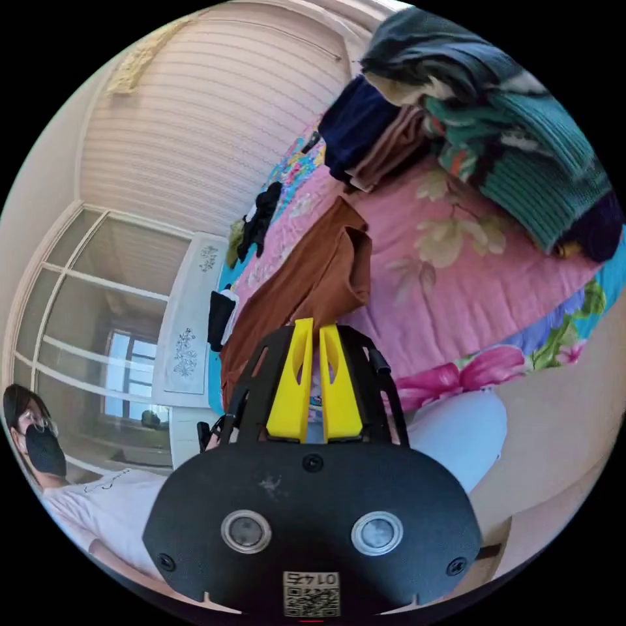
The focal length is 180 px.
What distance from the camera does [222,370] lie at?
31.29 inches

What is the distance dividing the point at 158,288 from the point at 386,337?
2.819 meters

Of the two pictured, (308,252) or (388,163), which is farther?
(308,252)

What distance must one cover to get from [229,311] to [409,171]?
0.867 metres

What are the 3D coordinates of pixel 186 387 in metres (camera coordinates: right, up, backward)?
(-0.901, -0.469, -1.052)

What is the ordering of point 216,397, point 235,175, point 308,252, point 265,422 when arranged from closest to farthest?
point 265,422, point 308,252, point 216,397, point 235,175

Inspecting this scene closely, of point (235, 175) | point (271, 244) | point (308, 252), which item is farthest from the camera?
point (235, 175)

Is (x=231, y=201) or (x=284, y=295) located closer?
(x=284, y=295)

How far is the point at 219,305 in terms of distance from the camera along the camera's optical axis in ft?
2.746

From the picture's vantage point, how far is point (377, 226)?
277 millimetres

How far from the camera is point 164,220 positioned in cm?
134.5

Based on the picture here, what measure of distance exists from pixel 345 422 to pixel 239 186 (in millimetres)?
1882

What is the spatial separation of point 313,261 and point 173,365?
128.2cm

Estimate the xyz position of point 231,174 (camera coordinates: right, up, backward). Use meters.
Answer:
(-0.721, 1.255, -1.180)

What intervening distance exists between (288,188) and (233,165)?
938 millimetres

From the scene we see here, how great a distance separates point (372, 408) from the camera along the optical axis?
0.211ft

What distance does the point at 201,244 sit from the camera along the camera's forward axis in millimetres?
1539

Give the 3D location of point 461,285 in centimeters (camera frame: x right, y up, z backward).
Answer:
(16.5, 3.9, -16.4)

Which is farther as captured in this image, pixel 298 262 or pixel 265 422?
pixel 298 262

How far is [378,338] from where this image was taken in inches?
9.47

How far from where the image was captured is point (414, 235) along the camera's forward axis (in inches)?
8.73

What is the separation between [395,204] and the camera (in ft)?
0.834

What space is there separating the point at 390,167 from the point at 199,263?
68.34 inches
